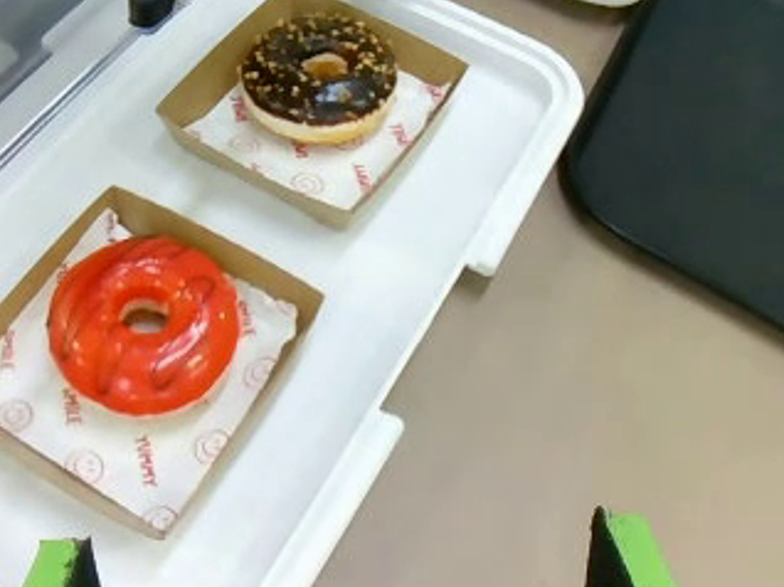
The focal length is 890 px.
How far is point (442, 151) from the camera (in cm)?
52.3
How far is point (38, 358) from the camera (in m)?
0.434
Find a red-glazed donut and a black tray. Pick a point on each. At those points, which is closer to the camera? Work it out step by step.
Red-glazed donut: at (136, 373), depth ≈ 40.1 cm
Black tray: at (755, 141), depth ≈ 55.7 cm
Comparison: 40.1 < 55.7
Answer: red-glazed donut
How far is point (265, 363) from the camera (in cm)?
44.3
